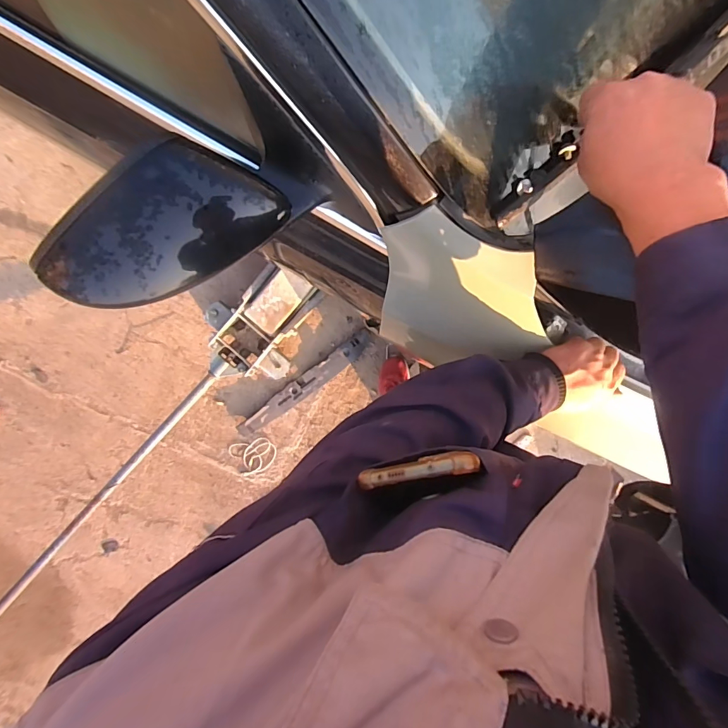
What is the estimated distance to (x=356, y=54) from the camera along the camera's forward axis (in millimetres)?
342

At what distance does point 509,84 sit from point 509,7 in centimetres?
5.8

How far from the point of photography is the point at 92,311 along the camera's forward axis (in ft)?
4.761

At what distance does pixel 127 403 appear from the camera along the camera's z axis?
1.566 m

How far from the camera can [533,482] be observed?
0.898 feet

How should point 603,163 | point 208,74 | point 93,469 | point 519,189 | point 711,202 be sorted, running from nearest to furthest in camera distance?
point 711,202 → point 603,163 → point 519,189 → point 208,74 → point 93,469

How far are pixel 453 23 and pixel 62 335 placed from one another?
66.51 inches

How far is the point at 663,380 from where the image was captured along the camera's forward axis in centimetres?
29.8

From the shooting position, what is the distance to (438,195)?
0.433 meters

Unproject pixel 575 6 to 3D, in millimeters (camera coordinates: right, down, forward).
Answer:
(199, -336, 385)

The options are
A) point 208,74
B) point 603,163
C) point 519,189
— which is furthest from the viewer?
point 208,74

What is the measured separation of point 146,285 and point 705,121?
0.503 meters

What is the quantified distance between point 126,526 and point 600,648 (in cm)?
194.2

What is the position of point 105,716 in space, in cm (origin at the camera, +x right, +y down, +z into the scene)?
(-10.4, 14.1, 16.5)

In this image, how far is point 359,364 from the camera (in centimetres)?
151.2

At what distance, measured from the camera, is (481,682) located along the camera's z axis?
0.490 feet

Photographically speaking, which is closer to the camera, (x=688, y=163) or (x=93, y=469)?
(x=688, y=163)

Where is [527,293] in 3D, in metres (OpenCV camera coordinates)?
(0.197, -0.085, 0.494)

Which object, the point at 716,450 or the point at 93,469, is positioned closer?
the point at 716,450

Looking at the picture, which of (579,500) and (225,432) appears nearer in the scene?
(579,500)

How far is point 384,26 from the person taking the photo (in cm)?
33.8

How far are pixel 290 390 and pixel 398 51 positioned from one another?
1262 mm

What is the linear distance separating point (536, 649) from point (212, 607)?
14.7 centimetres
